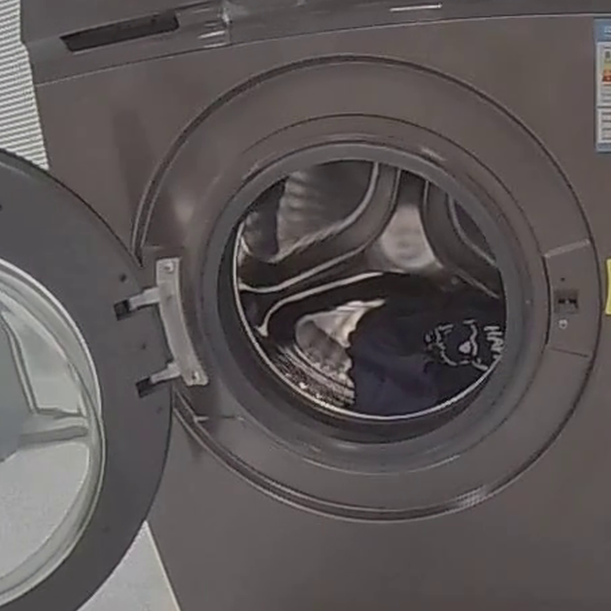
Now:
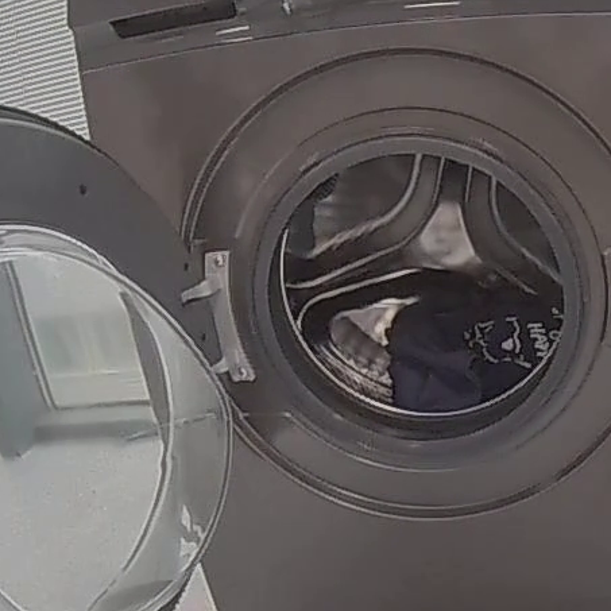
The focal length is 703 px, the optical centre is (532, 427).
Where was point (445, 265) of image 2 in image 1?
[407, 268]
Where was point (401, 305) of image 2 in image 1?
[367, 308]
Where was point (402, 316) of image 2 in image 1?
[367, 319]
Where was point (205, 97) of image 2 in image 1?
[152, 108]
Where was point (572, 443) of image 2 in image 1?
[520, 446]
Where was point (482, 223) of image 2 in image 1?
[440, 226]
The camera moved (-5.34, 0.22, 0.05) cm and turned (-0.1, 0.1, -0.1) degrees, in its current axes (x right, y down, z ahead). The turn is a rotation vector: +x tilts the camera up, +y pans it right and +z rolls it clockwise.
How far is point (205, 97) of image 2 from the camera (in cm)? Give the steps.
Same point in image 1: (152, 108)
Lens distortion: too large to triangulate
Depth by eye ≈ 54.3 cm
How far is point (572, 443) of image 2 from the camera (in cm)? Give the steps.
Same point in image 1: (520, 446)
Lens distortion: small
Corrected for the turn = (520, 446) rotated by (0.1, -0.1, 0.1) degrees = (519, 445)
Shift in x = 519 - 572 = -53 px
Pixels from centre = 519 - 532 = -13 px
Depth = (focal length × move right - pixels from centre × move ahead) / shift = (703 × (-5.34) - (-13) × 0.05) / (-53) = (-3754.02 - (-0.65)) / (-53) = -3753.37 / (-53) = 70.8 cm
